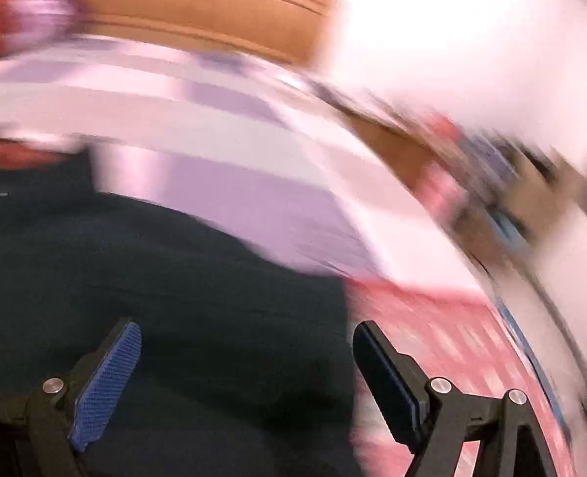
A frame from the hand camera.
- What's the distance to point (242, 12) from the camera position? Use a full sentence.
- The z-distance from the camera to point (242, 12) is 124.5 cm.
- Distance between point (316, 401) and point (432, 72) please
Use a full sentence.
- The estimated distance from point (432, 72) to point (316, 401) is 221.2 cm.
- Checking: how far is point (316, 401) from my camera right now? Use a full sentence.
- From the look of it, point (316, 401) is 17.3 cm from the camera.
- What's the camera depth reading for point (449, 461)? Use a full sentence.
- The depth of point (449, 461) is 4.5 cm.
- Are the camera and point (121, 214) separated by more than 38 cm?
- no
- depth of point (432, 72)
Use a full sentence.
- Point (432, 72) appears at a camera distance of 171.6 cm.
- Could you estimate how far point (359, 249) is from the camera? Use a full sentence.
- Along the camera's viewing axis, point (359, 249) is 39.9 cm out.
